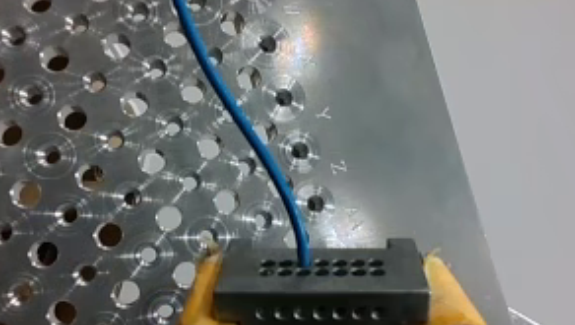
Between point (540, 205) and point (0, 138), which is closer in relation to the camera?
point (0, 138)

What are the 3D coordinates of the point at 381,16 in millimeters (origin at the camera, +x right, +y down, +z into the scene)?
(35, -55, 226)

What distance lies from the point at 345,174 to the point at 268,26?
0.196 ft

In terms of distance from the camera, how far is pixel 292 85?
215 mm

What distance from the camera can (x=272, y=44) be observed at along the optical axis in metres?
0.218

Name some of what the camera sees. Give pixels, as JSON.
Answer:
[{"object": "black connector", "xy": [319, 288]}, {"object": "cable", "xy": [233, 111]}]

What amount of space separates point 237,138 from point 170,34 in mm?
42

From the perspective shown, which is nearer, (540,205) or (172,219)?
(172,219)

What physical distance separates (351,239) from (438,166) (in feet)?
0.145

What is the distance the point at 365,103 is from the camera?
0.220 meters

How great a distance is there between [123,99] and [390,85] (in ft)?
0.316

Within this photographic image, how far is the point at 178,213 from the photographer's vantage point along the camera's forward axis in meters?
0.201

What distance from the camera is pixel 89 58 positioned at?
0.202 m

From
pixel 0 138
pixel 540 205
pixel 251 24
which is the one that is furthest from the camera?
pixel 540 205

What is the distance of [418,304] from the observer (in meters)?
0.103

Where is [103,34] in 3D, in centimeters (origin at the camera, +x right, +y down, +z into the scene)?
(-6.1, -4.2, 20.4)

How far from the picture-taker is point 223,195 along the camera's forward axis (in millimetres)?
206

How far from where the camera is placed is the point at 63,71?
200 millimetres
